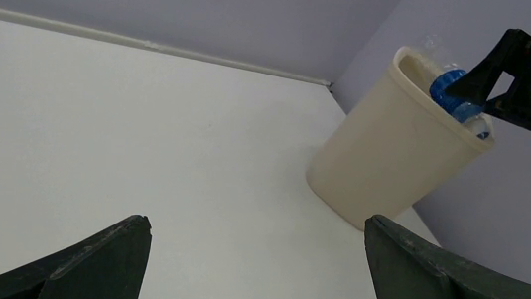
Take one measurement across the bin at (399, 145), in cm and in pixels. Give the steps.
True size ≈ 17.9 cm
Edges: (353, 110), (438, 184)
Apparent size = √((438 - 353)² + (184 - 110)²) = 113 px
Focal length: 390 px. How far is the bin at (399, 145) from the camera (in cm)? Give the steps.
Distance from the camera = focal length × true size / apparent size = 390 × 17.9 / 113 = 61.8 cm
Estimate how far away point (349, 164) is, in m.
0.626
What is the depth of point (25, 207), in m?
0.417
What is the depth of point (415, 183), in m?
0.616
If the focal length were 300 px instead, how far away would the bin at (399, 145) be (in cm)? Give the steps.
Distance from the camera = focal length × true size / apparent size = 300 × 17.9 / 113 = 47.5 cm
